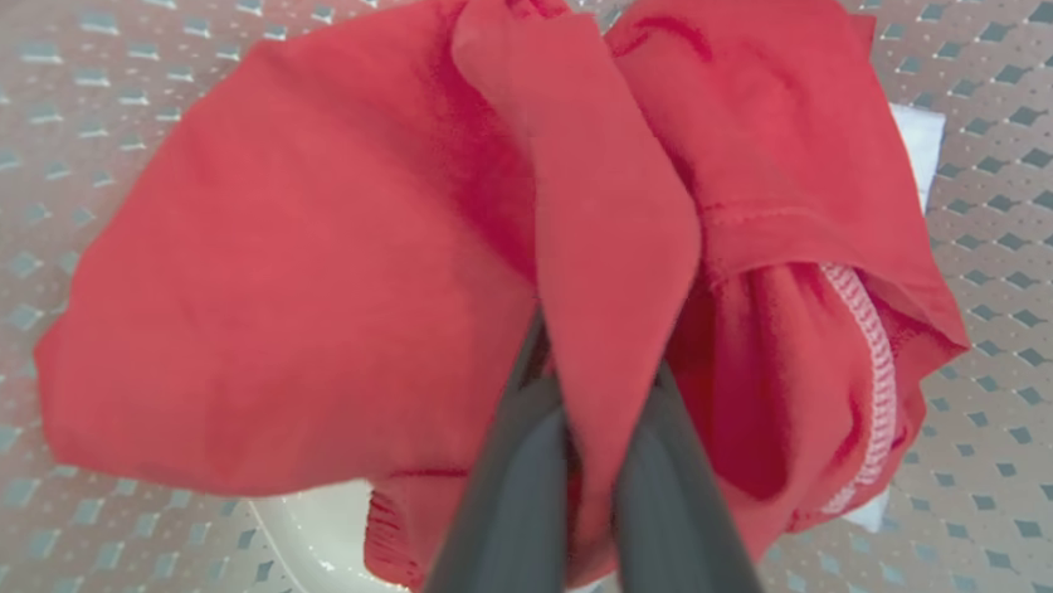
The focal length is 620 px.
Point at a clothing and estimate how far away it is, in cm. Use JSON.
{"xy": [332, 282], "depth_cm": 15.8}
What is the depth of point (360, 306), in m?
0.16
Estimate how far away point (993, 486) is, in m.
0.18
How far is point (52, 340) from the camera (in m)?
0.15
